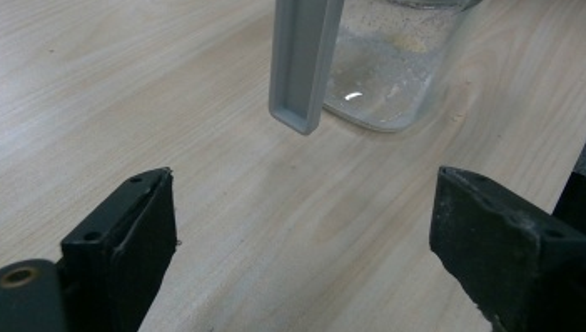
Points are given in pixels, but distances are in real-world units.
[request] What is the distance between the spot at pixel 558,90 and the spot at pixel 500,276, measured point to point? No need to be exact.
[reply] Between the spot at pixel 558,90 and the spot at pixel 500,276, the distance is 19 cm.
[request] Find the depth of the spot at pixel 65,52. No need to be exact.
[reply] Measured from the camera, the spot at pixel 65,52 is 21 cm away.
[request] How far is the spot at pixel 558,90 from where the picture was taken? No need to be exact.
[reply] Relative to the camera, the spot at pixel 558,90 sits at a depth of 21 cm.
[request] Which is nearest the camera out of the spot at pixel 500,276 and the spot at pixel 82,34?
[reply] Comparing the spot at pixel 500,276 and the spot at pixel 82,34, the smaller distance from the camera belongs to the spot at pixel 500,276.
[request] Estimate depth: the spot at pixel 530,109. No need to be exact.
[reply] The spot at pixel 530,109 lies at roughly 20 cm from the camera.
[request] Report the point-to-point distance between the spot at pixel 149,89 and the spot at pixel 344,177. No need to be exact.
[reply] The real-world distance between the spot at pixel 149,89 and the spot at pixel 344,177 is approximately 11 cm.
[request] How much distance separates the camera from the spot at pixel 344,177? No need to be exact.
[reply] Measured from the camera, the spot at pixel 344,177 is 16 cm away.
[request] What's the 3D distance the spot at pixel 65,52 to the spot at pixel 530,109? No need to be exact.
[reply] The Euclidean distance from the spot at pixel 65,52 to the spot at pixel 530,109 measures 26 cm.
